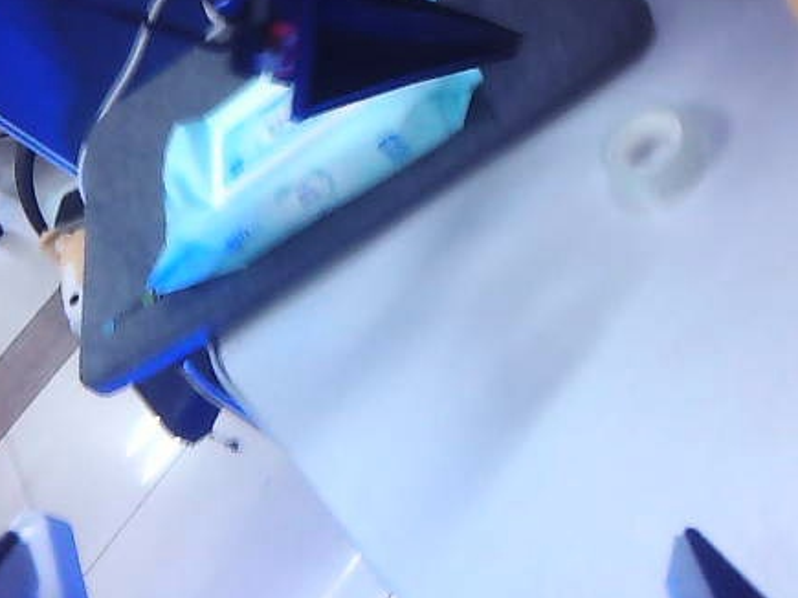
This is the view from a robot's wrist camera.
Please report the distance between the fingertips and the tape seen at <650, 149>. I need it in metres.

Roughly 0.343 m

